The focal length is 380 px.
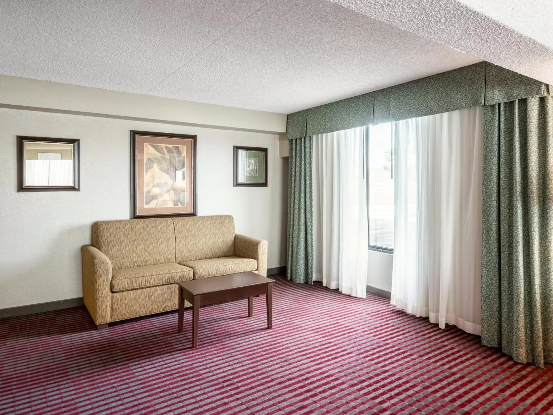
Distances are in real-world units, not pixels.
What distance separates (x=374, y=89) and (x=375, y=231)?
164 cm

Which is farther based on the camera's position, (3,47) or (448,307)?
(448,307)

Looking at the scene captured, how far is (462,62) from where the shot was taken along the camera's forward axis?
314cm

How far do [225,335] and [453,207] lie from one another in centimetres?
235

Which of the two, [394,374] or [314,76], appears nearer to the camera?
[394,374]

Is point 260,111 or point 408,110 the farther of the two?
point 260,111

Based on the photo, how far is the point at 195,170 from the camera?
4.76m

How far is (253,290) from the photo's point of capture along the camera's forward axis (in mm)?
3407

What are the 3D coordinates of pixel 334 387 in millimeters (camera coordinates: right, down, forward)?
(376, 1175, 2489)

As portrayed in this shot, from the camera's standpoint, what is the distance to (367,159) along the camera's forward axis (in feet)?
15.1

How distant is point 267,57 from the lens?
3042 mm

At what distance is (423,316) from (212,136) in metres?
3.26

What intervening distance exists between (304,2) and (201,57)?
120cm

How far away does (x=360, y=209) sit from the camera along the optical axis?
178 inches

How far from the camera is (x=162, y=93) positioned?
419 centimetres

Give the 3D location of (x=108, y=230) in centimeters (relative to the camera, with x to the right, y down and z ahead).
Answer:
(-182, 24, 403)

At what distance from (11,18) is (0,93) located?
144cm

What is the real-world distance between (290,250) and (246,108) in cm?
203

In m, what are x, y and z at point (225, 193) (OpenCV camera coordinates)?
(-0.69, -0.19, 5.09)

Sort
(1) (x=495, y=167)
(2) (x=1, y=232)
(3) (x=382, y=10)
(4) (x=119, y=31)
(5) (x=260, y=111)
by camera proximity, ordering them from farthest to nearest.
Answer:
(5) (x=260, y=111) → (2) (x=1, y=232) → (1) (x=495, y=167) → (4) (x=119, y=31) → (3) (x=382, y=10)

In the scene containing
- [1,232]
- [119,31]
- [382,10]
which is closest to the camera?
[382,10]

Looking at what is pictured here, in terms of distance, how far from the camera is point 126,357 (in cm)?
288

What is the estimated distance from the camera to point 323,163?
16.3ft
